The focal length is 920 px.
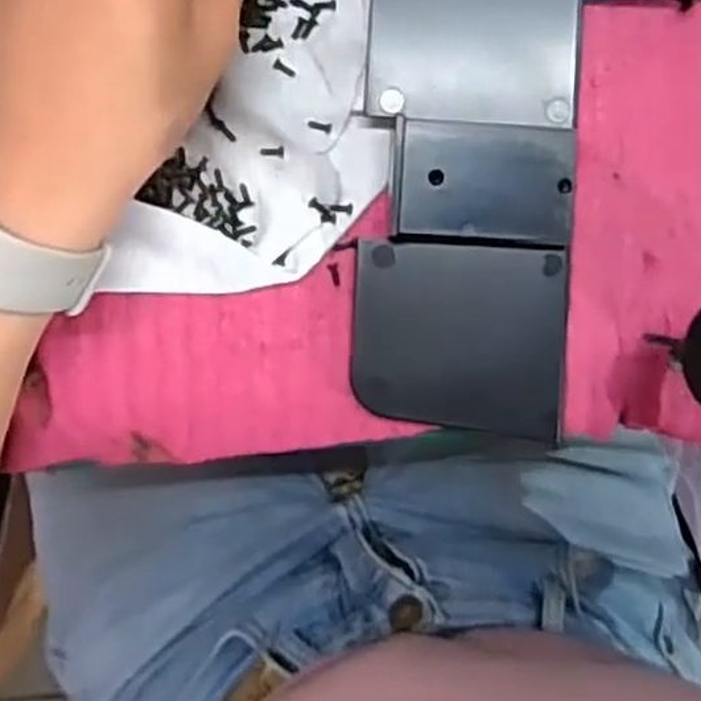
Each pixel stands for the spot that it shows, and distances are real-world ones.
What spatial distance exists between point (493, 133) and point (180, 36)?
0.331 feet

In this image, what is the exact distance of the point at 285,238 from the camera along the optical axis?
1.029 ft

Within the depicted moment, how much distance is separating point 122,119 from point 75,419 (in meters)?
0.121

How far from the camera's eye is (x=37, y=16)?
233 millimetres

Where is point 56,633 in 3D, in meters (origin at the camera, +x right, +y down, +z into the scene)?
(-0.171, 0.161, 0.589)

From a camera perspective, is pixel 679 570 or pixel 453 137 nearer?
pixel 453 137

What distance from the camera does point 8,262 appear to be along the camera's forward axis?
0.255m

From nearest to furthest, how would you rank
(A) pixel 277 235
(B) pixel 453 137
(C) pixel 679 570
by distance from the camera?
(B) pixel 453 137, (A) pixel 277 235, (C) pixel 679 570

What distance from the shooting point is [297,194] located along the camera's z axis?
0.312 m

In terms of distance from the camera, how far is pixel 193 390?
32.4cm

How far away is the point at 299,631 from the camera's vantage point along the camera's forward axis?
0.470 meters

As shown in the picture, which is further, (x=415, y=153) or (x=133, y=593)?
(x=133, y=593)

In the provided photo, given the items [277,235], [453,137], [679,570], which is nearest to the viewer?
[453,137]

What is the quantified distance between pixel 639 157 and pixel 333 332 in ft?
0.413

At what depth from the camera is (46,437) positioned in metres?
0.327

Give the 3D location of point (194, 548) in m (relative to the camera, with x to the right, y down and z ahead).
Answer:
(-0.086, 0.107, 0.547)

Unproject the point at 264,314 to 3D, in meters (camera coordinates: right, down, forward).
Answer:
(-0.029, -0.013, 0.321)

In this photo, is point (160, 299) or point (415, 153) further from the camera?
point (160, 299)

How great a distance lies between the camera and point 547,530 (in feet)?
1.706

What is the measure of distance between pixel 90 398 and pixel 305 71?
0.436 ft

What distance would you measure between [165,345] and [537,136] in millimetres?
144

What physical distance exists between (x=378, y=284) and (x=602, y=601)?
10.10 inches

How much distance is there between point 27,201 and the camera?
0.827 feet
